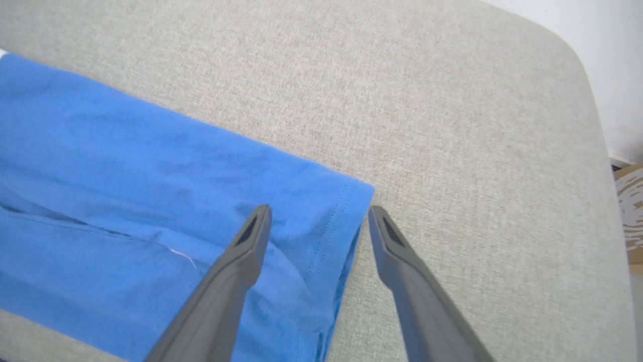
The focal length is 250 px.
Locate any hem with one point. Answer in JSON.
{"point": [333, 220]}
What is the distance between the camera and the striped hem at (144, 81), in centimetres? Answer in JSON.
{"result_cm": null}
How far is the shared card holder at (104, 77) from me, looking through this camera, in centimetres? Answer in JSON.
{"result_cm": null}
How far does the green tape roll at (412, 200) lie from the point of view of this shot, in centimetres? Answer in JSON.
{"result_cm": null}
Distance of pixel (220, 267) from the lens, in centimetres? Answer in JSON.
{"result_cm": 7.5}
